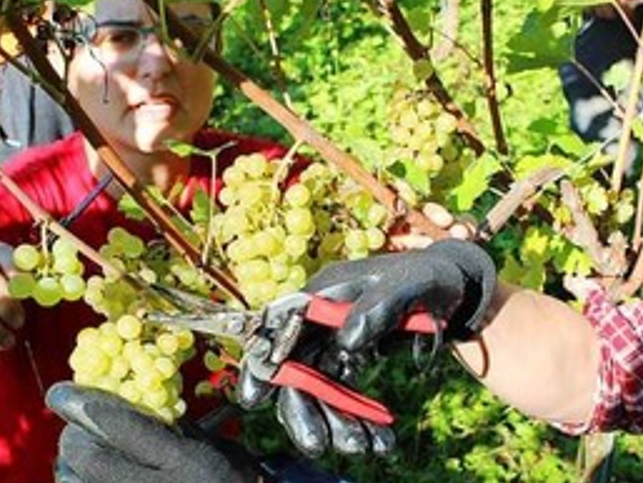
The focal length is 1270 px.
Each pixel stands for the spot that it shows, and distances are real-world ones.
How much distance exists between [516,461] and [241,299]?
2.07 meters

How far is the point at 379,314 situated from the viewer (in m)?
1.36

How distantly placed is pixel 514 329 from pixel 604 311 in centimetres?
23

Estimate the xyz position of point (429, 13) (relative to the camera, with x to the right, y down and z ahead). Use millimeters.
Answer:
(174, -368, 2054)

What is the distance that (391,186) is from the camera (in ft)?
5.59

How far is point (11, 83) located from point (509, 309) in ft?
5.54

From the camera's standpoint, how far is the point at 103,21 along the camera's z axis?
203cm

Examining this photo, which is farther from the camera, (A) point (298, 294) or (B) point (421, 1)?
(B) point (421, 1)

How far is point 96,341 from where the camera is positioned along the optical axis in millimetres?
1330

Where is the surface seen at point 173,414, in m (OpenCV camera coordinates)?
(-0.16, 0.19, 1.36)

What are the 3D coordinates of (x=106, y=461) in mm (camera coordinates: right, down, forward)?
(-210, 216, 1237)

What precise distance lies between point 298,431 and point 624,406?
2.36 ft

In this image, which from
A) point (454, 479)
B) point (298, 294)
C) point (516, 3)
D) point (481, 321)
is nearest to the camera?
point (298, 294)

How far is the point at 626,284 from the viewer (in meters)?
2.24

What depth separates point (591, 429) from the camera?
1.91 m

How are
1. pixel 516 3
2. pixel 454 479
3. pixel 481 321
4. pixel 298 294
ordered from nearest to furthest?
pixel 298 294 < pixel 481 321 < pixel 454 479 < pixel 516 3

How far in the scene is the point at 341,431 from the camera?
139 cm

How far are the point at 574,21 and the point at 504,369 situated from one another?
2.52 ft

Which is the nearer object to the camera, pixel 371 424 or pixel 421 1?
pixel 371 424

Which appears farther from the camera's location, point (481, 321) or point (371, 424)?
point (481, 321)

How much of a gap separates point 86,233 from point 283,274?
2.58 ft

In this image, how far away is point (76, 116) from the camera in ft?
4.30

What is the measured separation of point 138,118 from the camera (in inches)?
80.3
